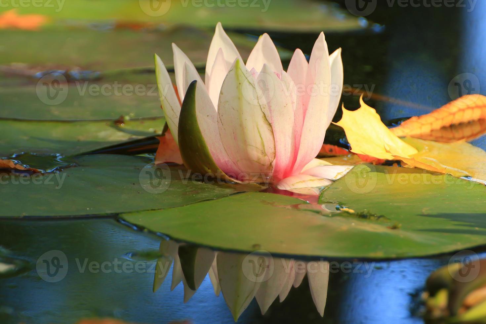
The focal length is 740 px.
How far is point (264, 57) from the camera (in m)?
0.509
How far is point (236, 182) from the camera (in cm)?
48.2
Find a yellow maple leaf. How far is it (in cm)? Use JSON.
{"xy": [372, 135], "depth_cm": 51.1}
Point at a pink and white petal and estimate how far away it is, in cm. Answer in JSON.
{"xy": [315, 105], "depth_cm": 46.4}
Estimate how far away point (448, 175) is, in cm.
48.5
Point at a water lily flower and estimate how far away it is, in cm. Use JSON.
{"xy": [254, 111], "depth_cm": 44.9}
